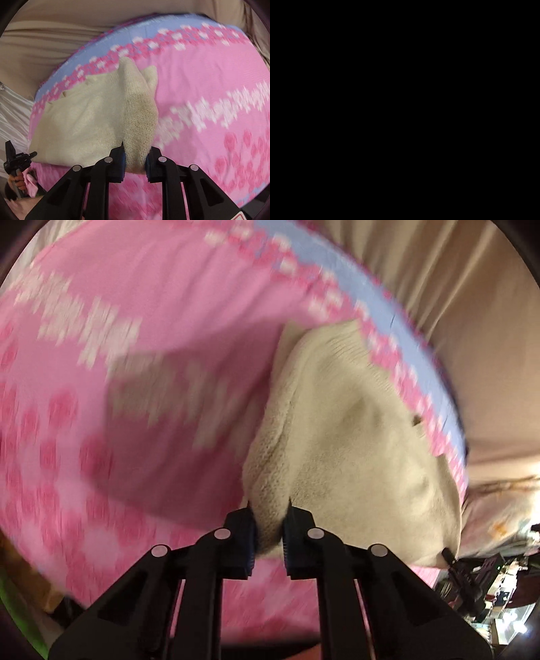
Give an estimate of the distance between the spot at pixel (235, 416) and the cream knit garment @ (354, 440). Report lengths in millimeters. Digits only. 121
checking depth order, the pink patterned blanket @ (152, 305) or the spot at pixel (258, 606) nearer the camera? pink patterned blanket @ (152, 305)
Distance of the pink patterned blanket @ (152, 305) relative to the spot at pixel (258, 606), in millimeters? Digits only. 342
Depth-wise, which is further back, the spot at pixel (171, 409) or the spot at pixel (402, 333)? spot at pixel (402, 333)
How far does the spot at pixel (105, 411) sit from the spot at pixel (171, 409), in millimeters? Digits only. 61
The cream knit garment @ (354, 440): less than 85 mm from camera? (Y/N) N
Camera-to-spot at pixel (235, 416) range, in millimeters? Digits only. 186
